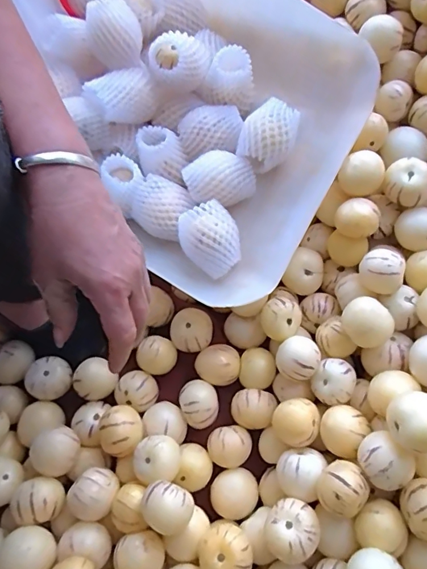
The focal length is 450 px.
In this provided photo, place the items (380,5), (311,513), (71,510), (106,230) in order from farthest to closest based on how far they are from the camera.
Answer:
(380,5), (71,510), (311,513), (106,230)

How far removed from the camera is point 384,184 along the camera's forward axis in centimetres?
48.9

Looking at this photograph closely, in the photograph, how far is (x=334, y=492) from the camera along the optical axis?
39.7cm

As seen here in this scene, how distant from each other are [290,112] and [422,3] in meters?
0.20

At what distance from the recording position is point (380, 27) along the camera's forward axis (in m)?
0.50

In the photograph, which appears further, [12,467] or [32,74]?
[12,467]

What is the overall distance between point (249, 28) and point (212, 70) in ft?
0.38

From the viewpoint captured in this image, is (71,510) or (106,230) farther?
(71,510)

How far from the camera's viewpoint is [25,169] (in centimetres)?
29.4

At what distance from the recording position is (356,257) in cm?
50.7

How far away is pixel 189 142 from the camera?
52.9 centimetres

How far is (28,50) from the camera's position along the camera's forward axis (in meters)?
0.33

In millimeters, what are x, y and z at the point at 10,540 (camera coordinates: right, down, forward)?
(-186, 236, 427)

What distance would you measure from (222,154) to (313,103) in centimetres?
13.4

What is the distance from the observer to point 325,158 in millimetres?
506

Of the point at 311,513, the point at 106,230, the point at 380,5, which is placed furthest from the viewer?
the point at 380,5

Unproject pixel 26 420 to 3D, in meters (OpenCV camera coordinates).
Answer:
(-0.206, 0.151, 0.510)

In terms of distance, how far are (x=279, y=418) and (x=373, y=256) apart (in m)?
0.20

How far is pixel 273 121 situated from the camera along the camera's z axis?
48.1cm

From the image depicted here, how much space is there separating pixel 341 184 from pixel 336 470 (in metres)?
0.30

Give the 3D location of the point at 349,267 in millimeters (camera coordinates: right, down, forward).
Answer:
(163, -20, 522)

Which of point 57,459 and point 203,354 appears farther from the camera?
point 203,354

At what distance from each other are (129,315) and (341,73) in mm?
385
